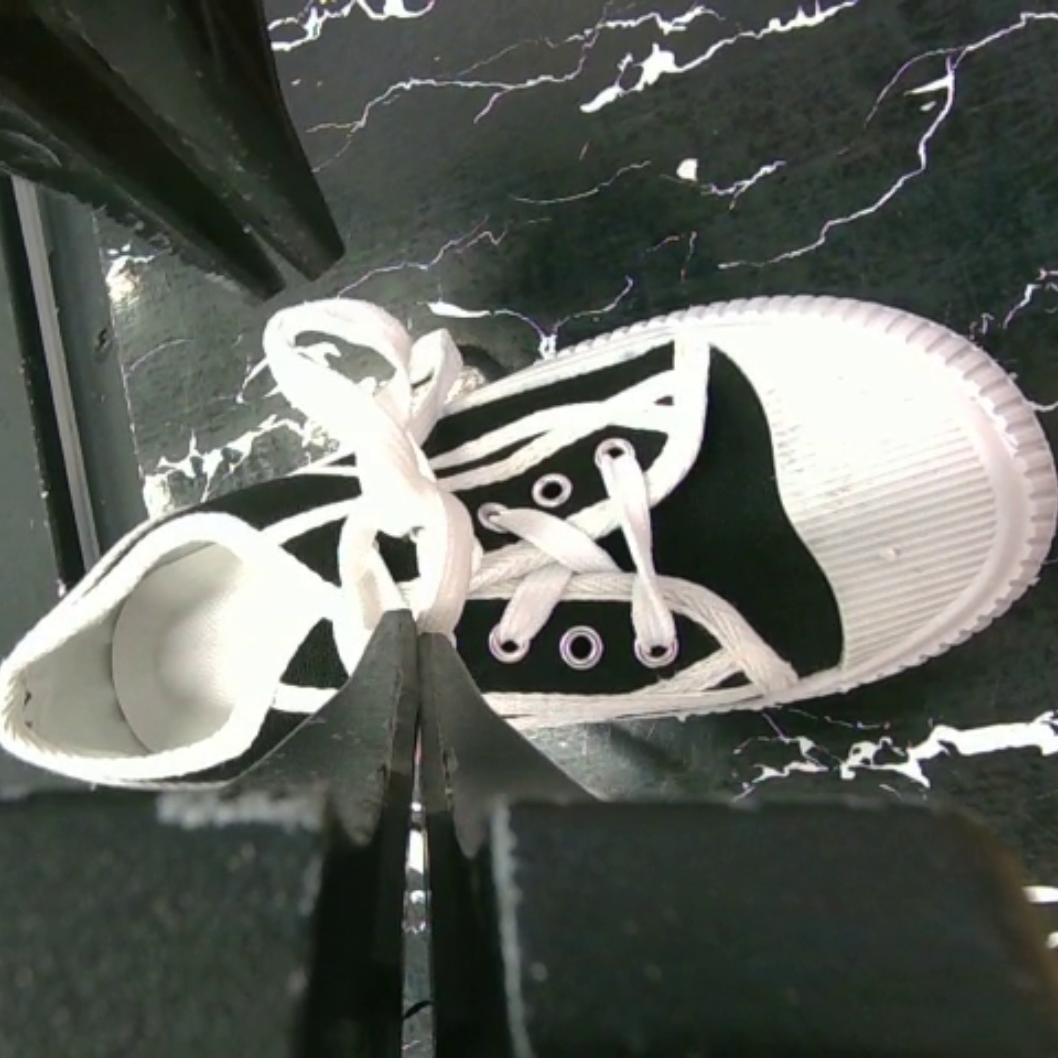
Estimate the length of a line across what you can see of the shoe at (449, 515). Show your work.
Real size ≈ 20.5 cm
Endpoints: (103, 560), (1043, 440)
Size in pixels = √((1043 - 103)² + (560 - 440)²) = 948 px
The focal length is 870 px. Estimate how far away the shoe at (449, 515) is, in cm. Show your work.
Depth = focal length · real size / size in pixels = 870 · 20.5 / 948 = 18.8 cm
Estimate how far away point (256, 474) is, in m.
0.279
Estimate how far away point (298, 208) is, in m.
0.141
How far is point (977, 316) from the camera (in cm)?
19.9
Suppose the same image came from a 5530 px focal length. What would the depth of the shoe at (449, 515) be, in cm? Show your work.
Depth = focal length · real size / size in pixels = 5530 · 20.5 / 948 = 119.6 cm
